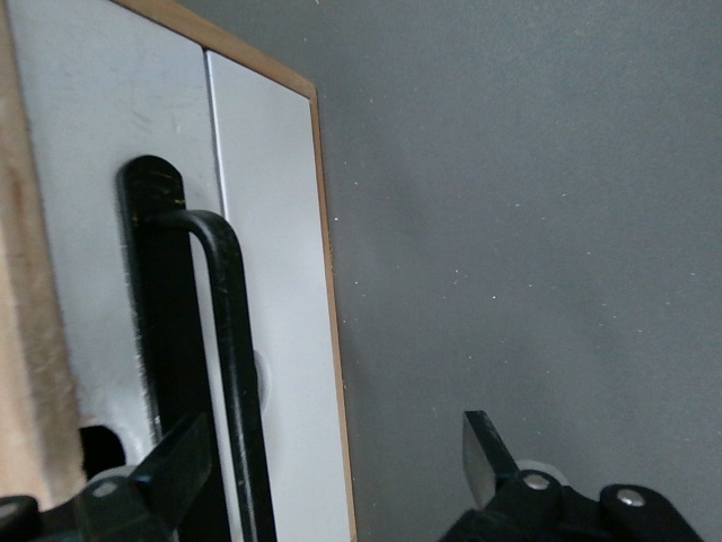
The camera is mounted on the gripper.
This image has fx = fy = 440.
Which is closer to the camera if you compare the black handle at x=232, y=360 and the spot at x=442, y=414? black handle at x=232, y=360
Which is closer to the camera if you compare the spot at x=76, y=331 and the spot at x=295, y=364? spot at x=76, y=331
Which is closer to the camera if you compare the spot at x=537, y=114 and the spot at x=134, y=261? spot at x=134, y=261
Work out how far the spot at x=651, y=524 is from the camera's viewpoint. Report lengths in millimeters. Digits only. 89
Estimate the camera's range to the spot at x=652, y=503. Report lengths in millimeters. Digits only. 95
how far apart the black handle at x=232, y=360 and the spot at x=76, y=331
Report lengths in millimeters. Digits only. 50
